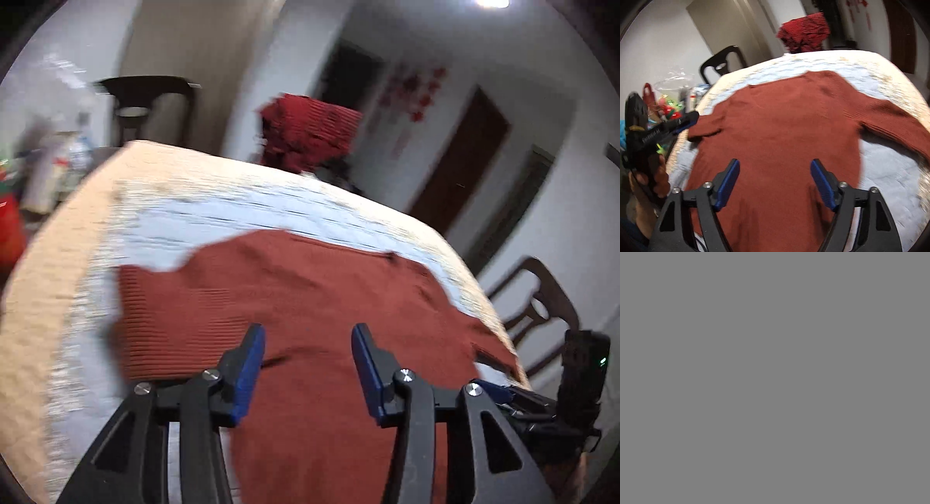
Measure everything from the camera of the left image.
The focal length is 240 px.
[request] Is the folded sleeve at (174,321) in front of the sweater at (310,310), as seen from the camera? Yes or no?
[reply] yes
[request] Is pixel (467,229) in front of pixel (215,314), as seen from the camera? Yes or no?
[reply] no
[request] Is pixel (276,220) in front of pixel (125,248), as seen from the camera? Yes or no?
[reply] no
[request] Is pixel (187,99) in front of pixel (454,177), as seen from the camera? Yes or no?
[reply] yes
